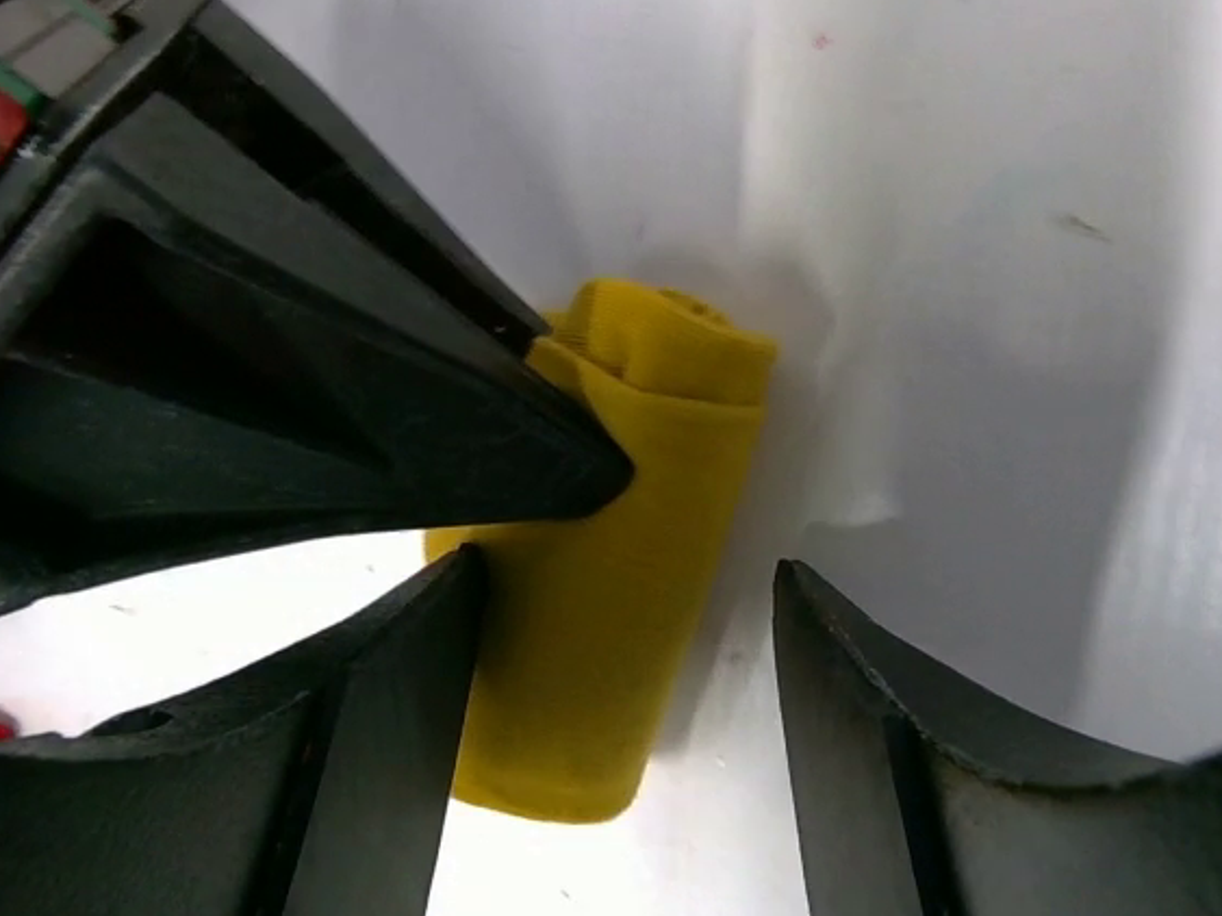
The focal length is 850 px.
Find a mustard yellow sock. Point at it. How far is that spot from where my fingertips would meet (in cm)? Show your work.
Where the fingertips would meet: pixel (627, 575), depth ≈ 14.9 cm
Mustard yellow sock: pixel (600, 598), depth ≈ 13.6 cm
Forward = object depth − fingertip depth = 13.6 − 14.9 = -1.3 cm
Right of the fingertips ≈ -0.4 cm
Down from the fingertips ≈ 0.2 cm
Straight-line distance = √(forward² + right² + down²) = √((-1.3)² + (-0.4)² + 0.2²) = 1.4 cm
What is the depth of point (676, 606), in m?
0.14
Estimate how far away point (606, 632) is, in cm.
13.7
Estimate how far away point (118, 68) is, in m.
0.08
